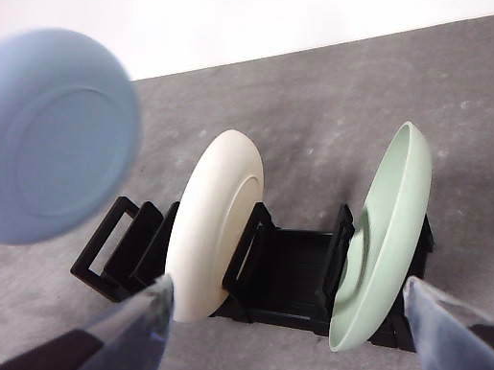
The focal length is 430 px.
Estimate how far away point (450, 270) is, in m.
0.424
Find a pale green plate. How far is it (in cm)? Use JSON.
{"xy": [383, 245], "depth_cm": 27.4}
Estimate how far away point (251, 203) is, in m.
0.458
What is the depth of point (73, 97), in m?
0.335
